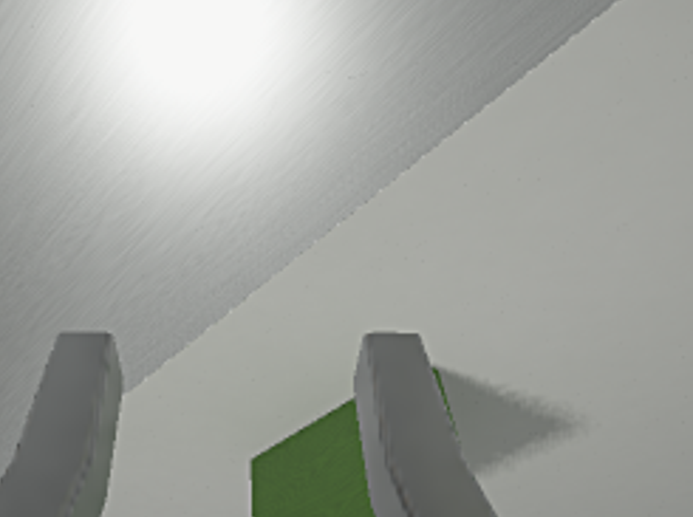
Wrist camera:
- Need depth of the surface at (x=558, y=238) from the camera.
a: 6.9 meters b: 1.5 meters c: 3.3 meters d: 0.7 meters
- b
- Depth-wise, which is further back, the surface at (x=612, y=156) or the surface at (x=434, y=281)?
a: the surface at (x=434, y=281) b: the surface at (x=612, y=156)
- a
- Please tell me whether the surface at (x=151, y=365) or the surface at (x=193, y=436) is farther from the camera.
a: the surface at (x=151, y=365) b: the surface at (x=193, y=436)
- b
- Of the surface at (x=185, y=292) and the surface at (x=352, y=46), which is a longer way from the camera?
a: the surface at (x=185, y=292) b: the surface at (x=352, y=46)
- a
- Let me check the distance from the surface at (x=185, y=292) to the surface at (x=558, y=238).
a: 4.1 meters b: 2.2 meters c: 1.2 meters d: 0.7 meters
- c
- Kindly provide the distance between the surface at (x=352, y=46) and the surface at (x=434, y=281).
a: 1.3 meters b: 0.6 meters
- a
